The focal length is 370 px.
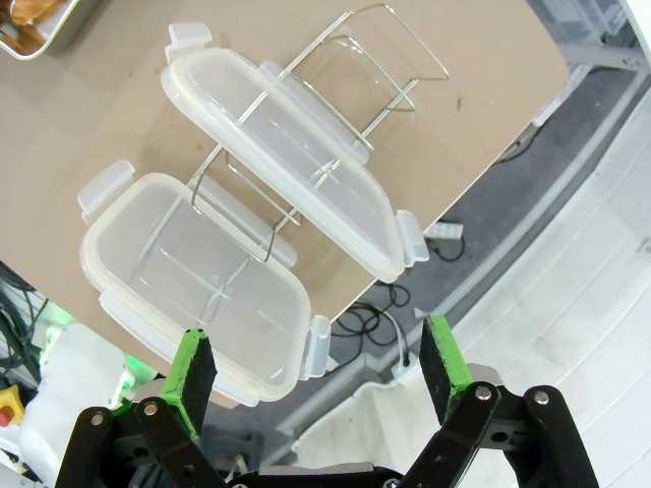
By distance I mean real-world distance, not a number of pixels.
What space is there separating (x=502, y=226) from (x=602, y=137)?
64.1 cm

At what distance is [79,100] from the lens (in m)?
0.275

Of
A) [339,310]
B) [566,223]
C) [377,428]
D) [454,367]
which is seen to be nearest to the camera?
[454,367]

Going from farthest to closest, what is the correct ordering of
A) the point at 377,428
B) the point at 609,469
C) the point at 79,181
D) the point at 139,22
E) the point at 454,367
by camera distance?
the point at 377,428, the point at 609,469, the point at 79,181, the point at 139,22, the point at 454,367

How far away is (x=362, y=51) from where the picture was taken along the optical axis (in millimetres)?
292

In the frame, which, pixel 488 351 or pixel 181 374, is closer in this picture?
pixel 181 374

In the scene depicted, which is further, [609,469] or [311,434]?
[311,434]

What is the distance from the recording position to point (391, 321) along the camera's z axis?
178.6 centimetres

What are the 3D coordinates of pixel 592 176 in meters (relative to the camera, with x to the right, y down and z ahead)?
(1.164, -0.325, 1.326)

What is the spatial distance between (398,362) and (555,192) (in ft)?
3.669

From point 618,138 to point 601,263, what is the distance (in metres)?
0.650

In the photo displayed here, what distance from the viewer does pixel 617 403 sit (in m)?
0.787

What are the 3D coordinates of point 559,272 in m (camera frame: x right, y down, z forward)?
(0.914, 0.091, 1.269)

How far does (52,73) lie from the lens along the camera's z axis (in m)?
0.258

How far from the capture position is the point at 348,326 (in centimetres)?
183.7

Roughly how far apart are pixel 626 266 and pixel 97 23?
1.489 metres

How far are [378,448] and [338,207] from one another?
1621 mm

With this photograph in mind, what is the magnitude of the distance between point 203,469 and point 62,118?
1.177 ft

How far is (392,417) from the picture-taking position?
1576 mm

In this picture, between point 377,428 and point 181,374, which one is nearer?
point 181,374

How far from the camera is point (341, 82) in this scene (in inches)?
11.94

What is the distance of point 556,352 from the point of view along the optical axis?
3.592ft

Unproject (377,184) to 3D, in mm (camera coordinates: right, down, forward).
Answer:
(45, -60, 336)
